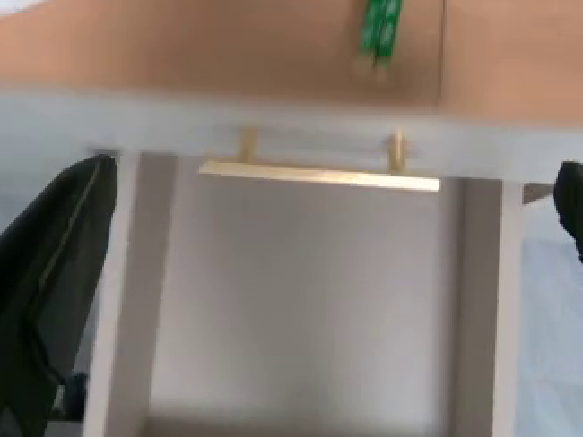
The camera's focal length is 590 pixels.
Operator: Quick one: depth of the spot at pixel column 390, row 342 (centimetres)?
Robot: ~63.8 cm.
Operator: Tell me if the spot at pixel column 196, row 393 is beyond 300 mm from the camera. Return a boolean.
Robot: True
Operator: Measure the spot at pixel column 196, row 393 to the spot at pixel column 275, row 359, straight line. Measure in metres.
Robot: ~0.092 m.
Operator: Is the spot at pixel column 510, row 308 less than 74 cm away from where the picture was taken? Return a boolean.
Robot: True
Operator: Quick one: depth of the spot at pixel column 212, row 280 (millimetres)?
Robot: ~647 mm.
